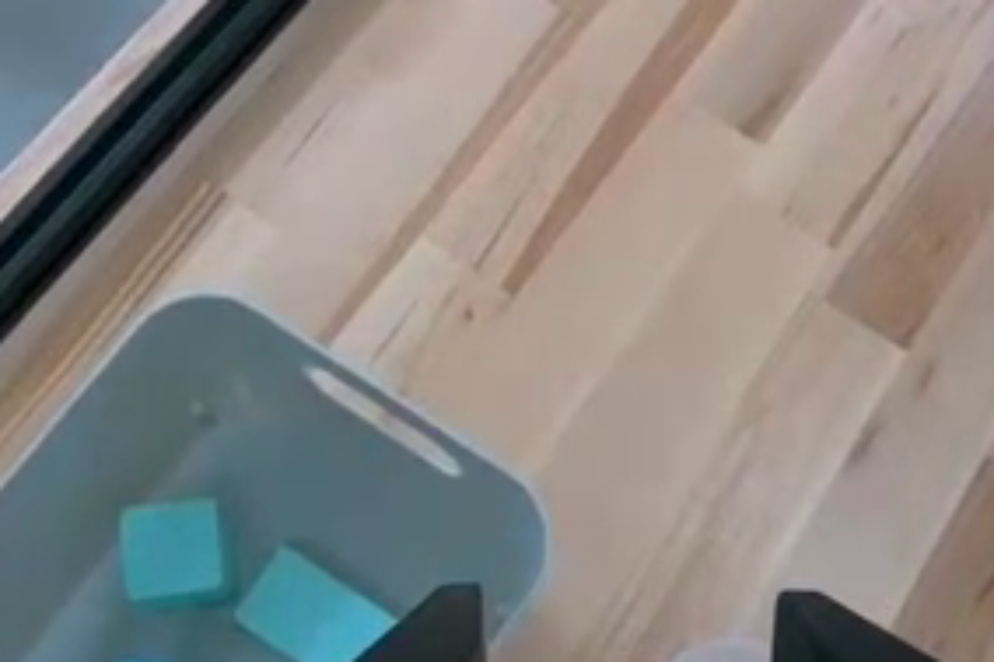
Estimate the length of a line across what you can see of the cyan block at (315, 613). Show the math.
True size ≈ 2.8 cm
Edge pixels: (288, 654), (337, 582)
Apparent size = sqrt((337 - 288)^2 + (654 - 582)^2) = 87 px
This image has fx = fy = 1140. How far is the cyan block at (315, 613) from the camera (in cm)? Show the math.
Distance = focal length * true size / apparent size = 1140 * 2.8 / 87 = 36.7 cm
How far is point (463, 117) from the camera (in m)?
0.448
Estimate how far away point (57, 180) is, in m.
0.410
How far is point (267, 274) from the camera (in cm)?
42.1
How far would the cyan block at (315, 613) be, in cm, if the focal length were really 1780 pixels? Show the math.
Distance = focal length * true size / apparent size = 1780 * 2.8 / 87 = 57.3 cm
